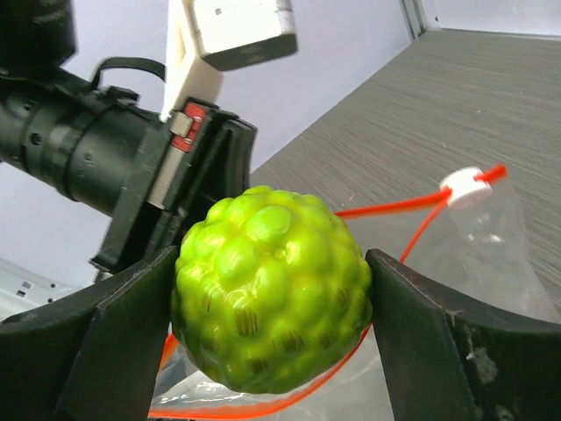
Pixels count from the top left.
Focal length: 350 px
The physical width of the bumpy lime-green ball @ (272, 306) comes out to 6.8 cm.
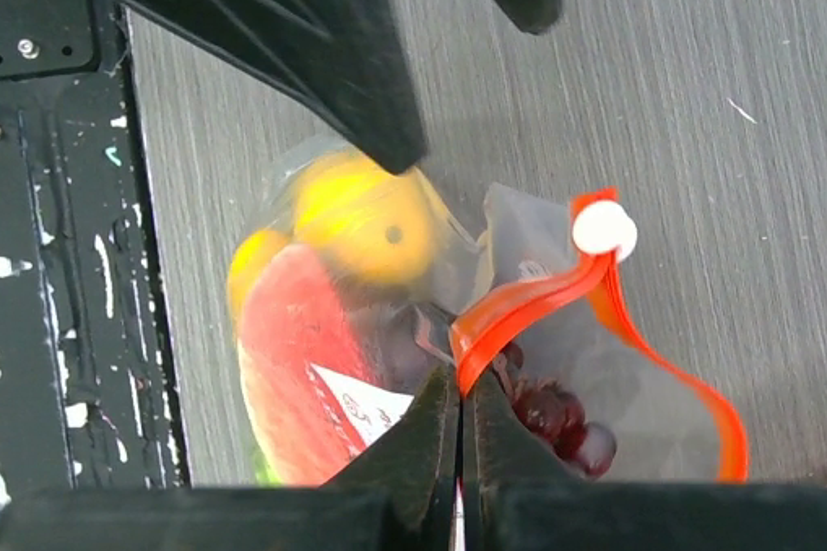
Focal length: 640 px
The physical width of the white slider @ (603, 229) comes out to 1.7 cm.
